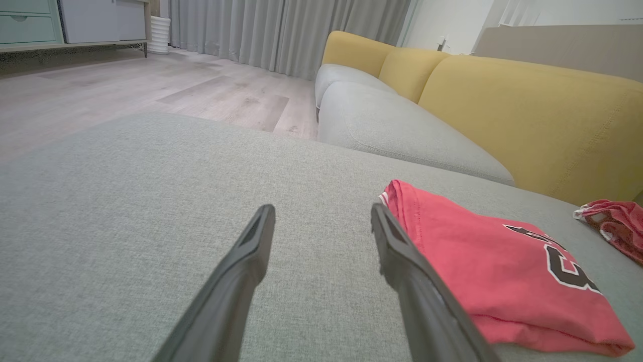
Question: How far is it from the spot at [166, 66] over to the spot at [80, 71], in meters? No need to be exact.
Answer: 0.78 meters

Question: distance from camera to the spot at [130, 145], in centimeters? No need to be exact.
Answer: 30 centimeters

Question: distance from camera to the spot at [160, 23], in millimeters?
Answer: 2480 millimeters

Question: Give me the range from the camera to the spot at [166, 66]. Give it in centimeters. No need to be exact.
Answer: 224 centimeters

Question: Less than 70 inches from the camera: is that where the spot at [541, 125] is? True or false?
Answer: true

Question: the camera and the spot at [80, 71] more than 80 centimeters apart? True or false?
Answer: true

